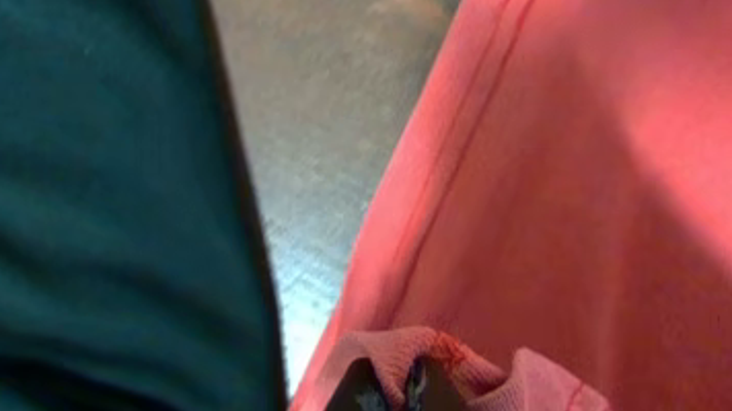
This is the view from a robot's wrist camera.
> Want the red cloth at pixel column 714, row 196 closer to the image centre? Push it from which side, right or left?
Right.
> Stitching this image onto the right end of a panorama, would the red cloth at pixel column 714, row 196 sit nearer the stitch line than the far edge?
No.
